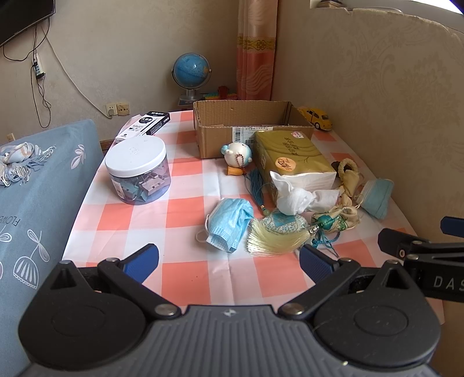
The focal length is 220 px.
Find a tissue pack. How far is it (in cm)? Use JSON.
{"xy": [292, 157], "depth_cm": 31.3}
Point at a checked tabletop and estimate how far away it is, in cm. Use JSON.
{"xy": [186, 209], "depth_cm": 31.6}
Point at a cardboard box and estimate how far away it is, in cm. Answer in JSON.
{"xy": [246, 128], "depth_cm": 37.0}
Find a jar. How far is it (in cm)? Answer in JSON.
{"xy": [138, 171], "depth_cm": 28.0}
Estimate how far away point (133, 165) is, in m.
0.28
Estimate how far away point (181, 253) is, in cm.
26.0
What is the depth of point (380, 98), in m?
0.34
